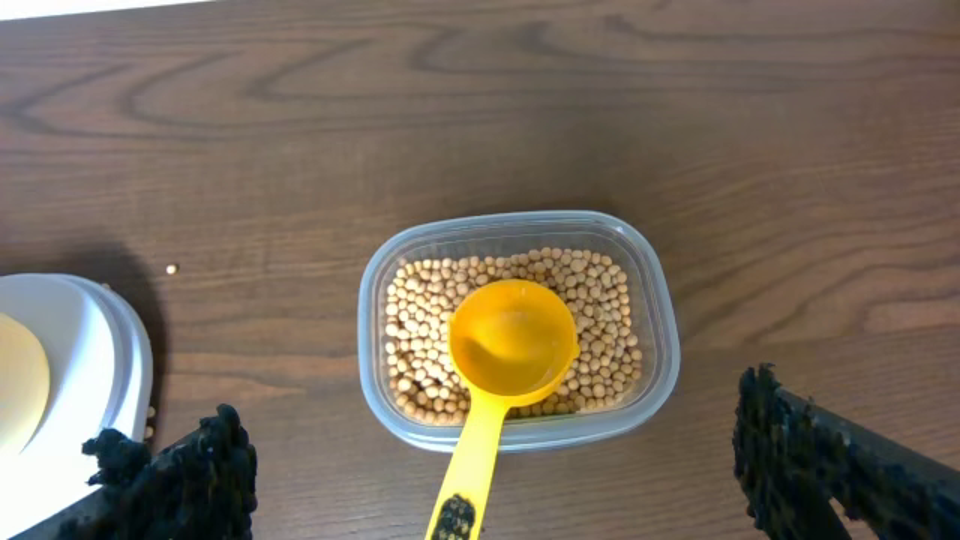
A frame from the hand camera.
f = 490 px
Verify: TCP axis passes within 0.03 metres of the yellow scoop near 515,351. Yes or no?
No.
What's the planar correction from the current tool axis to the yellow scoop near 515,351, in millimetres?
20 millimetres to the right and 73 millimetres down.
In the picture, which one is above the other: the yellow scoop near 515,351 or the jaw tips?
The yellow scoop near 515,351.
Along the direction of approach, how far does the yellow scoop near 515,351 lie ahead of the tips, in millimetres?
140 millimetres.
